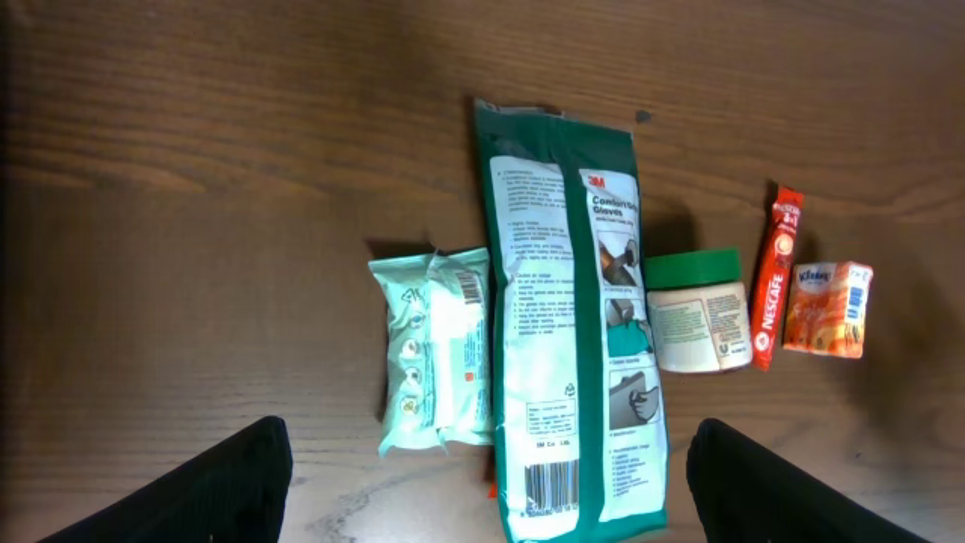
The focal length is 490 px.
**Question:** A tight bounding box around the small orange sachet seen at (830, 287) must grow to also include the barcode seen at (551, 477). Which side edge has to be pushed outward, the left or right one?
**Answer:** Left

**Question:** Sweeping across the image from its left edge, which of the barcode or the small orange sachet seen at (830, 287) would the gripper draw level with first?
**Answer:** The barcode

